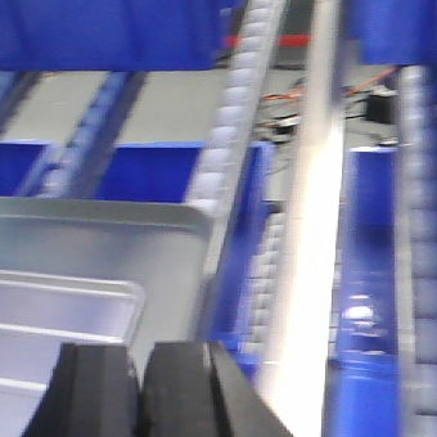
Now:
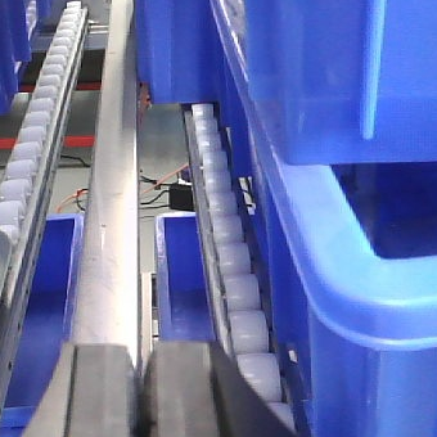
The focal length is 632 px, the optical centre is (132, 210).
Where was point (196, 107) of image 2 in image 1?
[410, 69]
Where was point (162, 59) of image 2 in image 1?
[380, 20]
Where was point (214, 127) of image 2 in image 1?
[429, 98]
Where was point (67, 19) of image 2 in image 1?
out of view
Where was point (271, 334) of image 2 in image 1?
out of view
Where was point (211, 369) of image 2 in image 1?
on the gripper
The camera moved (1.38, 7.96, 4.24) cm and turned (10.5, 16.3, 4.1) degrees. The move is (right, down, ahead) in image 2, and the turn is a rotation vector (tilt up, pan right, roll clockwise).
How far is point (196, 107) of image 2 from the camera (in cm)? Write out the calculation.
Match in image 1: (410, 69)
Lens distortion: small
With the camera's turn undone = (410, 69) rotated by (-10.5, -16.3, -4.1) degrees = (205, 182)
Parallax in y = 182 − 107 = 75 px
Pixels from centre = 182 − 210 = -28 px
Depth = (focal length × move down − pixels from centre × move ahead) / parallax = (632 × 7.96 − (-28) × 4.24) / 75 = (5030.72 − (-118.72)) / 75 = 5149.44 / 75 = 68.7 cm
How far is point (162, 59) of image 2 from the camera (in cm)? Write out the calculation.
Match in image 1: (380, 20)
Lens distortion: small
With the camera's turn undone = (380, 20) rotated by (-10.5, -16.3, -4.1) degrees = (175, 140)
Parallax in y = 140 − 59 = 81 px
Pixels from centre = 140 − 210 = -70 px
Depth = (focal length × move down − pixels from centre × move ahead) / parallax = (632 × 7.96 − (-70) × 4.24) / 81 = (5030.72 − (-296.8)) / 81 = 5327.52 / 81 = 65.8 cm
